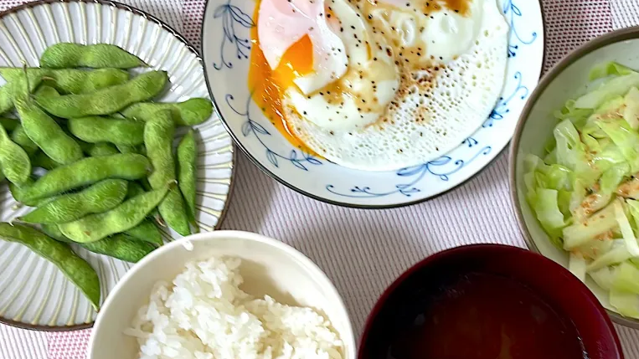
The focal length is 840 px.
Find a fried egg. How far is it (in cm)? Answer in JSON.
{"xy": [378, 46], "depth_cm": 42.9}
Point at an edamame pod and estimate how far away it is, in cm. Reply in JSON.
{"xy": [69, 78], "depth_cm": 42.2}
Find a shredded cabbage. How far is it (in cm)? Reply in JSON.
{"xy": [620, 180], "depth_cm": 39.3}
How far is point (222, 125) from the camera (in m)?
0.423
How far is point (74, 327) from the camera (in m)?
0.415
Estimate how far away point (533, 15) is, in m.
0.418
